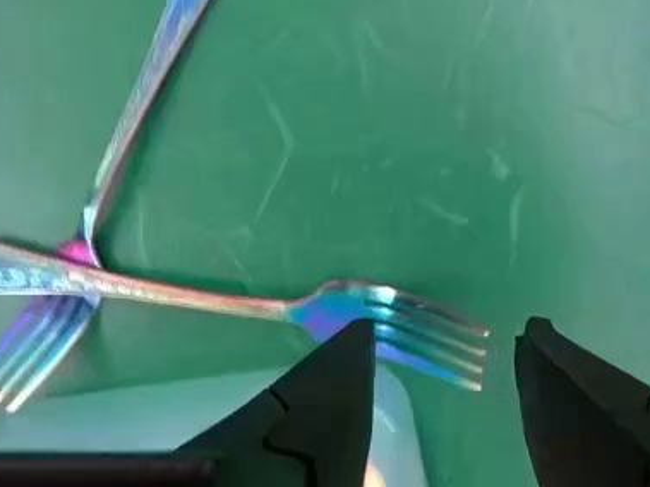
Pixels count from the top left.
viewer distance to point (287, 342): 207 millimetres
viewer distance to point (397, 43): 180 millimetres
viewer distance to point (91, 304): 230 millimetres
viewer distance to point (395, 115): 183 millimetres
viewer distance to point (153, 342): 225 millimetres
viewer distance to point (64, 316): 235 millimetres
